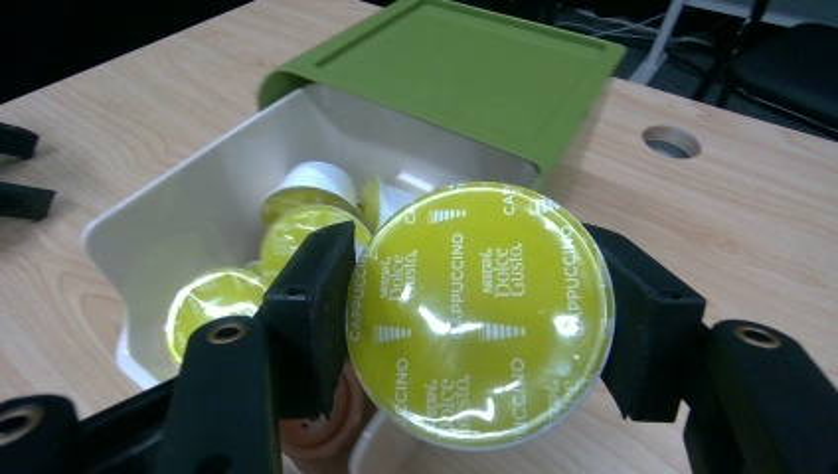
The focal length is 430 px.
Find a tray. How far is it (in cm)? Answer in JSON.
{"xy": [188, 212], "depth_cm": 19.4}
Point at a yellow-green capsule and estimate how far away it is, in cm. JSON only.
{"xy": [483, 313], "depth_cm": 8.0}
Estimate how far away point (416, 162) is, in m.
0.224
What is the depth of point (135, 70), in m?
0.458
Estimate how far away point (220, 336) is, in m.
0.068
